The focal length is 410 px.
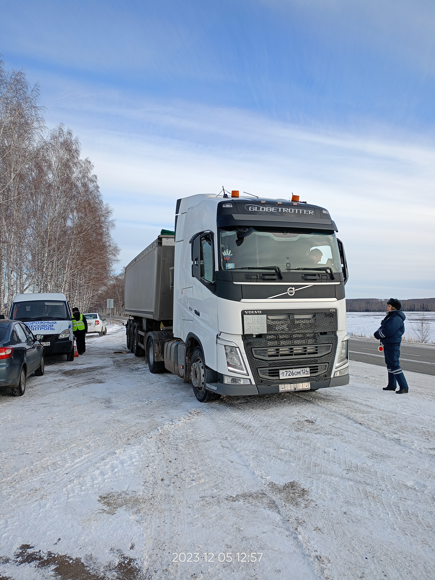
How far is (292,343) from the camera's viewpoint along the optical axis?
20.0 ft

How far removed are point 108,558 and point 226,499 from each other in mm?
1096

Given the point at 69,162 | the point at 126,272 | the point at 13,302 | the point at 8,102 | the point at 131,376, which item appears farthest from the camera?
the point at 69,162

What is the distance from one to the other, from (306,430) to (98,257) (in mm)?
31248

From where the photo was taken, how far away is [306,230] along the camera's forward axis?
6559 mm

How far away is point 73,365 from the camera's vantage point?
1195 cm

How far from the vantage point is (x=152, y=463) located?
4.15 metres

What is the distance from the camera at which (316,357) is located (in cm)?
625

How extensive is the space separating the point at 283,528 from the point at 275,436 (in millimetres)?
1980

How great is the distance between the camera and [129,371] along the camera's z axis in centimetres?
1053

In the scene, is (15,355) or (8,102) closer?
(15,355)

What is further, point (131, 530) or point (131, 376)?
point (131, 376)

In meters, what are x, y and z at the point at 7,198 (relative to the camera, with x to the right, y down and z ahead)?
(-10.81, -4.70, 21.02)

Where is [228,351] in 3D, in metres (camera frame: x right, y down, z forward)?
(0.17, 0.89, 5.88)

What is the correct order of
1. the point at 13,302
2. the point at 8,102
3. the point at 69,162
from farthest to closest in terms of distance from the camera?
the point at 69,162 > the point at 8,102 > the point at 13,302

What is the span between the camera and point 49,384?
8875 mm

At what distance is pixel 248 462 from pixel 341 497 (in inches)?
40.9

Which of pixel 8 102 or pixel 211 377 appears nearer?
pixel 211 377

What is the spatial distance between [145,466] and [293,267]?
11.7 feet

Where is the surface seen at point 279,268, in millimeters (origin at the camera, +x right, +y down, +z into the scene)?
(930, -321, 6172)

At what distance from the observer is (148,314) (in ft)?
35.8

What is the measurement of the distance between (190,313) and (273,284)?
1.92m

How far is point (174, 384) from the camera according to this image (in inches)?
339
